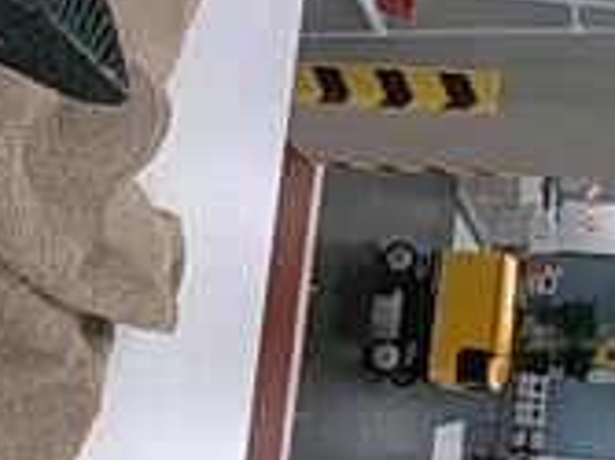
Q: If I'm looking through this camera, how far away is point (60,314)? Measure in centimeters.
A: 34.9 centimeters
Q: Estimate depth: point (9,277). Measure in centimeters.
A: 32.3 centimeters
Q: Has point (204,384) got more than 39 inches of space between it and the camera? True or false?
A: false
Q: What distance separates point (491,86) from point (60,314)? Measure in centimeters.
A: 203.3 centimeters
